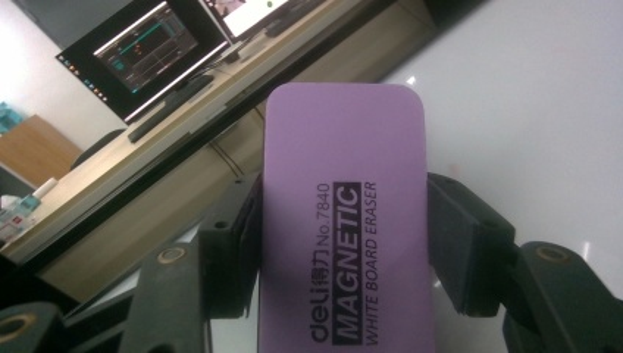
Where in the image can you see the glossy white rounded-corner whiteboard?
(542, 111)

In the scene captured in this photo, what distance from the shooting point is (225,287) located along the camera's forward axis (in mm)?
75

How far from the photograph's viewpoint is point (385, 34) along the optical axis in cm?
141.0

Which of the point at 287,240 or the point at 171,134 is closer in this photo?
the point at 287,240

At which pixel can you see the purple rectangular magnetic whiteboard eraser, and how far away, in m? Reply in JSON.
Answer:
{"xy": [343, 221], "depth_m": 0.094}

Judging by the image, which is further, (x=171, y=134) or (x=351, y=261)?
(x=171, y=134)

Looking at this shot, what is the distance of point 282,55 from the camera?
122.7 centimetres

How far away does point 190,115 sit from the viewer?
1.212m

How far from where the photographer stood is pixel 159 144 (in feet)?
3.966

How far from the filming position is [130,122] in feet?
5.105

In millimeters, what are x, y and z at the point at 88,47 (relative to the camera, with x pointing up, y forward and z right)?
(551, 1357, -952)

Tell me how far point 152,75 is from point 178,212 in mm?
753

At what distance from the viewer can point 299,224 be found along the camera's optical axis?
9.5cm

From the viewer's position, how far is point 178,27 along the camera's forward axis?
1.461 m

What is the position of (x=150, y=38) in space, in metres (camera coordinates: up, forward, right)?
(0.622, 1.436, -0.725)

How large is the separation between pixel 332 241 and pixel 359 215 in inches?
0.43

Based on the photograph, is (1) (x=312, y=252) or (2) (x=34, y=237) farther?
(2) (x=34, y=237)

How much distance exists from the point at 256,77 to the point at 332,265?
4.067ft

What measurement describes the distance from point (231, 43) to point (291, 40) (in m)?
0.517
